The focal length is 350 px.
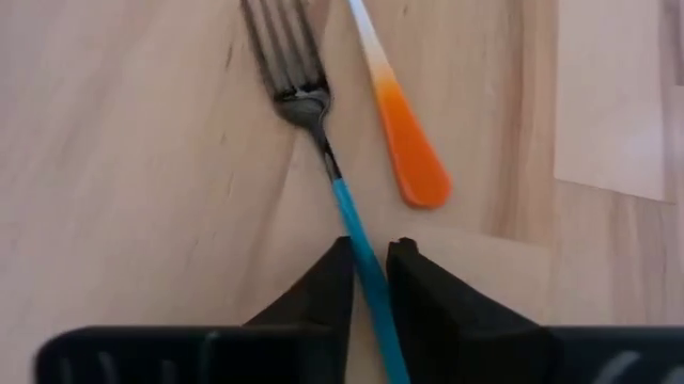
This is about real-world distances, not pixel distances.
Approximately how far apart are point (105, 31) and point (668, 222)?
0.615 ft

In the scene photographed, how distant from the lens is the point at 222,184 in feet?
0.328

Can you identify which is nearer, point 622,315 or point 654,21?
point 622,315

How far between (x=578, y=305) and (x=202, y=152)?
11.8 cm

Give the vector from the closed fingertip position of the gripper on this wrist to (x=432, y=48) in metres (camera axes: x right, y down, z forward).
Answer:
(0.021, -0.068, 0.007)

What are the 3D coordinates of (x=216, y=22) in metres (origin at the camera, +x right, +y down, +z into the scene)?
(-0.040, -0.056, 0.113)

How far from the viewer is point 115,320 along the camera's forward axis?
0.091 metres

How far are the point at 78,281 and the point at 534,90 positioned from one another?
14.9 centimetres

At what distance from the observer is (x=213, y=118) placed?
10.5 cm

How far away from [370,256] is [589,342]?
0.210 ft

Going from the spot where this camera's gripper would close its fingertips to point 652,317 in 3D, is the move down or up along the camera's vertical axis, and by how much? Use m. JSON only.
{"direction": "down", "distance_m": 0.017}

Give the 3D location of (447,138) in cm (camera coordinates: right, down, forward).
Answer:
(3.4, -1.8, 10.9)

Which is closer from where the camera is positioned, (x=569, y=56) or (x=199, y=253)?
(x=199, y=253)

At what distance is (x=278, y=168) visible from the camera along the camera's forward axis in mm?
103

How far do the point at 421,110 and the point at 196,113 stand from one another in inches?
2.75

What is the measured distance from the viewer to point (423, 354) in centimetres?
7.4

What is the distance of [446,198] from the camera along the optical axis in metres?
0.102

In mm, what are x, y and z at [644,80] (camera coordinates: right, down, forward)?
(106, -40, 119)

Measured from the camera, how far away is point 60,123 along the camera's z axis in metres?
0.101

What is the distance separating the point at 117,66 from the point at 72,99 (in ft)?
0.053

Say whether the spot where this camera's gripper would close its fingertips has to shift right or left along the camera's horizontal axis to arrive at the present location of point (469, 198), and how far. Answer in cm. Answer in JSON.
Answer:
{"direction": "right", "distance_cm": 2.9}

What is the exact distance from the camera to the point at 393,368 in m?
0.091

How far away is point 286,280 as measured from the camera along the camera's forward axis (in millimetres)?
96

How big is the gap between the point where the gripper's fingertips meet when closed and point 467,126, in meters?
0.050

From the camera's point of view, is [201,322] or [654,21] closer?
[201,322]
